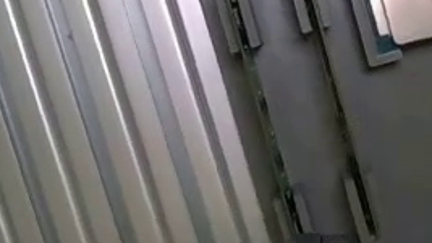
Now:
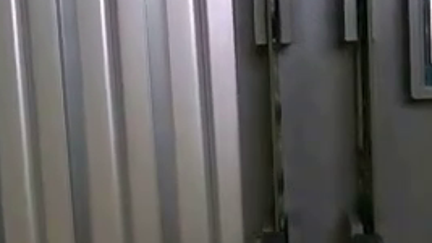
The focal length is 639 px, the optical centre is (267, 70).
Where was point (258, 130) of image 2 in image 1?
[251, 123]
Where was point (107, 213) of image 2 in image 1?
[145, 220]
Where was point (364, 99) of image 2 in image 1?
[331, 77]
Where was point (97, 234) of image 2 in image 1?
[141, 240]
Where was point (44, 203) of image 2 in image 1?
[91, 225]
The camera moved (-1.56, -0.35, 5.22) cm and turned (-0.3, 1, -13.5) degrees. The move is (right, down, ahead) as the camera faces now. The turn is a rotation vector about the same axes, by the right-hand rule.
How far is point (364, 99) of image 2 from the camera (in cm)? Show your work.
In image 1: (331, 77)
Lens distortion: small
Corrected for the turn = (331, 77) rotated by (0.3, -1, 13.5) degrees = (317, 87)
Disparity in x = 317 − 364 = -47 px
Pixels from centre = 317 − 267 = 50 px
Depth = (focal length × move right − pixels from centre × move ahead) / disparity = (639 × (-1.56) − 50 × 5.22) / (-47) = (-996.84 − 261) / (-47) = -1257.84 / (-47) = 26.8 cm
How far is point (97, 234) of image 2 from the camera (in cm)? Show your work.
In image 1: (141, 240)
Lens distortion: small
Corrected for the turn = (141, 240) rotated by (0.3, -1, 13.5) degrees = (94, 202)
Disparity in y = 202 − 234 = -32 px
Pixels from centre = 202 − 70 = 132 px
Depth = (focal length × move down − pixels from centre × move ahead) / disparity = (639 × (-0.35) − 132 × 5.22) / (-32) = (-223.65 − 689.04) / (-32) = -912.69 / (-32) = 28.5 cm
